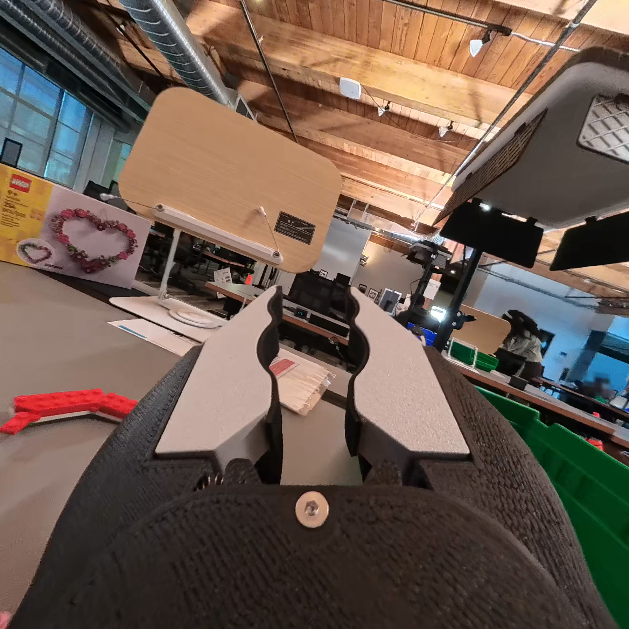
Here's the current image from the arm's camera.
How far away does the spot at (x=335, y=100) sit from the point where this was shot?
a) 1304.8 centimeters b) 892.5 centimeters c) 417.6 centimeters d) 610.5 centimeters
c) 417.6 centimeters

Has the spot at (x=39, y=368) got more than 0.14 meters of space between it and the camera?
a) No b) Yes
b) Yes

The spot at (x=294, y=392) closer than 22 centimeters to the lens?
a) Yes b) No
b) No

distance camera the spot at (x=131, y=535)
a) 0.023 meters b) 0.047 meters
b) 0.047 meters

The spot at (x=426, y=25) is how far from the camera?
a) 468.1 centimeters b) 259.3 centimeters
b) 259.3 centimeters

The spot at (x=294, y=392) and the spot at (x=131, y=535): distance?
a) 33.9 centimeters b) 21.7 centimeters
a) 33.9 centimeters

